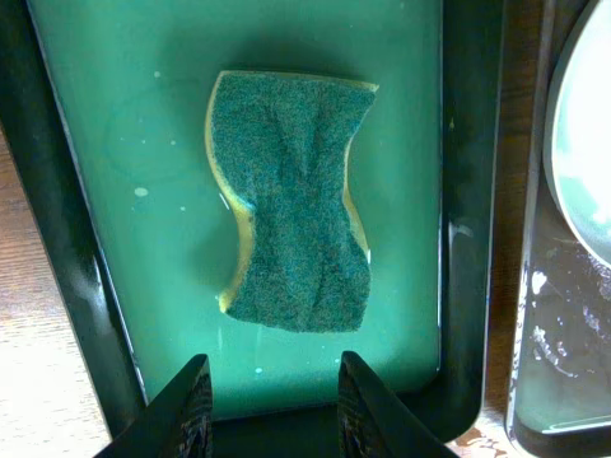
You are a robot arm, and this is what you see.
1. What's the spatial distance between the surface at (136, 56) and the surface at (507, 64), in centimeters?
It comes to 17.0 cm.
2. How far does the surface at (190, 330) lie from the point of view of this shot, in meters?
0.224 m or so.
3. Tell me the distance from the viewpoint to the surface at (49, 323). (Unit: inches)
That's 8.6 in.
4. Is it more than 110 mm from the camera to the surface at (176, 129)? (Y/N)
Y
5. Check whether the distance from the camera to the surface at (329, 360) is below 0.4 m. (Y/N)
Y
